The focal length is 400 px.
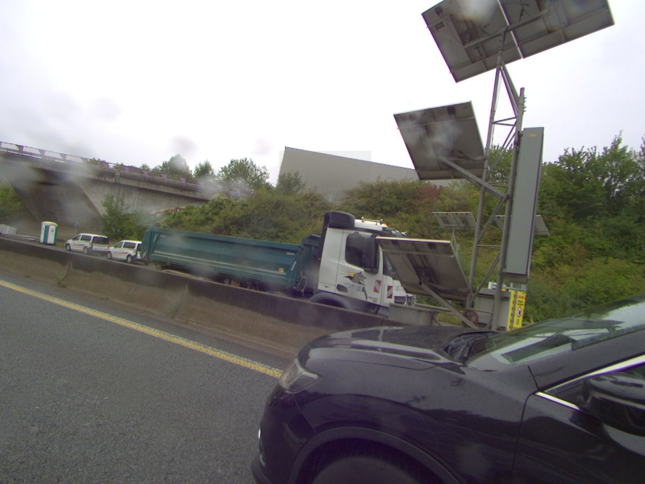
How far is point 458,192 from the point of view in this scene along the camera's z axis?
3766cm

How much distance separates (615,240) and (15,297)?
32834 millimetres

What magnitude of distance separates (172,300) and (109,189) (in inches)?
1833

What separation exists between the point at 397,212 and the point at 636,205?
18.5 metres

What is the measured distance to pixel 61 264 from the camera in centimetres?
964

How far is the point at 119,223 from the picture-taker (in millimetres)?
44290

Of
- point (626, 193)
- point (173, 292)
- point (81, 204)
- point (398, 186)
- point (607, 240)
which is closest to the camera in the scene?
point (173, 292)

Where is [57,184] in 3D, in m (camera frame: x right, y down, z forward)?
(-34.42, -7.25, 50.32)

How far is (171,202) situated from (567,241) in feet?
135

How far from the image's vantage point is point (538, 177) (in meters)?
5.78

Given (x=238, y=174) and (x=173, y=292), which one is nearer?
(x=173, y=292)

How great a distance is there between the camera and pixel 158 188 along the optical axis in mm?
47143

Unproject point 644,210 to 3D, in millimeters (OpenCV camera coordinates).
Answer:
(23616, -2209, 30483)

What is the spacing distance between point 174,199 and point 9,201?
1378 inches

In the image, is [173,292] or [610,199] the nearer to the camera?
[173,292]

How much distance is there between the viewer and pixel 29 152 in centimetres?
4598

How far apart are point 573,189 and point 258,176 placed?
4604 cm

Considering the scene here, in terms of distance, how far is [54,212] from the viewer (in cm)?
5202

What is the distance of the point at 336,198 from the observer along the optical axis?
44712 millimetres

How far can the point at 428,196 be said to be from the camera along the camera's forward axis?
1513 inches

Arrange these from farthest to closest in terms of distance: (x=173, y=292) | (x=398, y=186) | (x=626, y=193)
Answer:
(x=398, y=186)
(x=626, y=193)
(x=173, y=292)

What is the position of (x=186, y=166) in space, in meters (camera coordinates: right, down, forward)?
(-23.02, -12.21, 66.66)

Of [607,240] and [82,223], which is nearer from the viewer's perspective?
[607,240]
